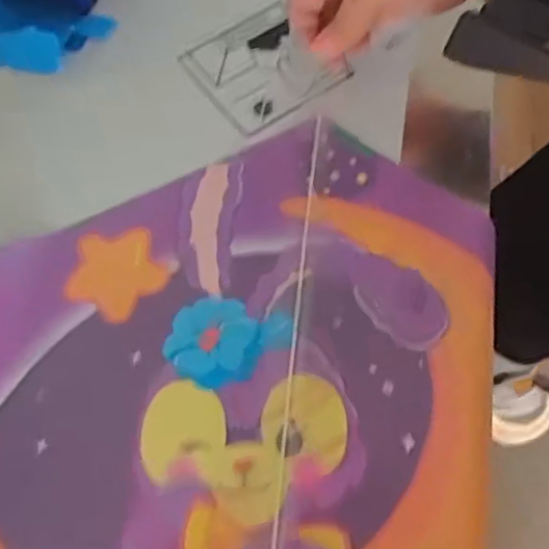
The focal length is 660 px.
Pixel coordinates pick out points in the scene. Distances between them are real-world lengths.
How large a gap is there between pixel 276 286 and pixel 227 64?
174mm

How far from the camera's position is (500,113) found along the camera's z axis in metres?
0.452

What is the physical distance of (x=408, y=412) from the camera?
0.366 m

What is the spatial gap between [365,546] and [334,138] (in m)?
0.242

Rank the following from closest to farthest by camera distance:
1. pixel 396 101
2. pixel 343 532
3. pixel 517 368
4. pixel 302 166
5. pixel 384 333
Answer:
pixel 343 532 → pixel 384 333 → pixel 302 166 → pixel 396 101 → pixel 517 368

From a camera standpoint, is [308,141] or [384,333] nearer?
[384,333]

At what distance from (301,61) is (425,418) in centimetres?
25.4

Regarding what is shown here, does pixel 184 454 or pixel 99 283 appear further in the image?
pixel 99 283

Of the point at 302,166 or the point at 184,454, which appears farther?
the point at 302,166

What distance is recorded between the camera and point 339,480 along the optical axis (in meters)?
0.352

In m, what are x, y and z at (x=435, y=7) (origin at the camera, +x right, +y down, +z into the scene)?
(0.098, -0.163, 0.397)

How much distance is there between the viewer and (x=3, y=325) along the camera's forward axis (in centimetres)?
38.0

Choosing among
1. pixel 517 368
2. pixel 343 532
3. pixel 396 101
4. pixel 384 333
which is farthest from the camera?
pixel 517 368

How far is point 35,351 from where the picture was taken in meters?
0.388

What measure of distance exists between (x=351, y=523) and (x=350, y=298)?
0.121 meters

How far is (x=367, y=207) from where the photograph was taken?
0.416 meters

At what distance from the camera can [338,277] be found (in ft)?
1.302

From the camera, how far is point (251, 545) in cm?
34.1

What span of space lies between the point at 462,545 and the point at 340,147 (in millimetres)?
240

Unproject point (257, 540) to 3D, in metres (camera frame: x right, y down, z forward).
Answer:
(-0.009, 0.133, 0.342)

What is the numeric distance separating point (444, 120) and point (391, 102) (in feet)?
0.134

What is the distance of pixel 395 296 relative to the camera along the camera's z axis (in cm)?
39.1

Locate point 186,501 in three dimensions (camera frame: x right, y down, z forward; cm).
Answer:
(-4.6, 11.7, 35.1)
